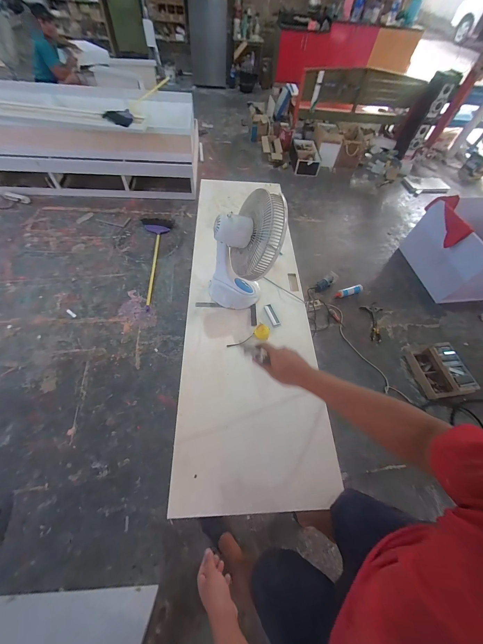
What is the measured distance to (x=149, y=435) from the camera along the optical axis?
57.41 inches

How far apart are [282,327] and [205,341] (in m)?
0.39

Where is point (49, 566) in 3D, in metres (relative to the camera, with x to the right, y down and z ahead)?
(-0.897, 1.144, 1.115)

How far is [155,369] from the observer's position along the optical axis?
1.67 metres

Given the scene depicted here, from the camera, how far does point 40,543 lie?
117.1 cm

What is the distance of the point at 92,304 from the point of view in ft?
6.33

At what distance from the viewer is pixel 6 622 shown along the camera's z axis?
952mm

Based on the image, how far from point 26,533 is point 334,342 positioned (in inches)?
83.15

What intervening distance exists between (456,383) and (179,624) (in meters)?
2.09

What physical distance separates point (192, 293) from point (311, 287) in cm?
128.8

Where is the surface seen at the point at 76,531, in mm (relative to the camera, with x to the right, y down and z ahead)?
(-834, 1058, 1203)

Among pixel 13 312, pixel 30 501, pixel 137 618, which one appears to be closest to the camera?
pixel 137 618

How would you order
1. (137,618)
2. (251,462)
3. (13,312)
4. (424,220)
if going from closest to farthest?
(251,462), (137,618), (13,312), (424,220)

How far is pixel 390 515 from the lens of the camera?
2.259 ft

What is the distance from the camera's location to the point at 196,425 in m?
0.93

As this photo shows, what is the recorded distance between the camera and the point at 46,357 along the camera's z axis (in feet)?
5.46

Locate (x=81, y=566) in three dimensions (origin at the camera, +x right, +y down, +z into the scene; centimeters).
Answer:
(-75.6, 115.5, 112.8)

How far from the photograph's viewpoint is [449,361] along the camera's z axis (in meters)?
1.75

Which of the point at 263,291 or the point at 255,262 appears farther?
the point at 263,291

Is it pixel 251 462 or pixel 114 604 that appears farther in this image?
pixel 114 604

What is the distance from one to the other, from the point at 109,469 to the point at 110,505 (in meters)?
0.17

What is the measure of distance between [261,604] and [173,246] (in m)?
2.36
